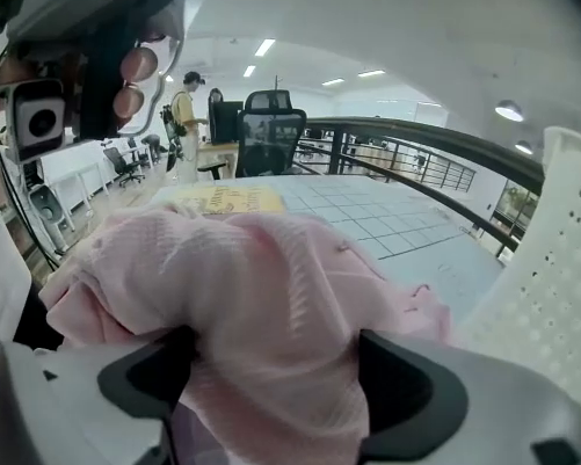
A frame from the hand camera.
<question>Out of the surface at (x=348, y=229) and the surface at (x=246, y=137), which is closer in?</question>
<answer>The surface at (x=348, y=229)</answer>
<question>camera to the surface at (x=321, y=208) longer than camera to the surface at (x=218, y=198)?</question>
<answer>Yes</answer>
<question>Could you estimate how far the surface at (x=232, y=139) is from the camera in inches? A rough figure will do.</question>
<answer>~74 inches</answer>
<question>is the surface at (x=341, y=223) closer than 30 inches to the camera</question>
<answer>Yes</answer>
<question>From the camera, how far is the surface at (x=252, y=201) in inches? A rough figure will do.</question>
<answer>~13 inches</answer>
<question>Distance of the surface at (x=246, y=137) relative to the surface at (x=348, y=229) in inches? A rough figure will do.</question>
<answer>~45 inches</answer>
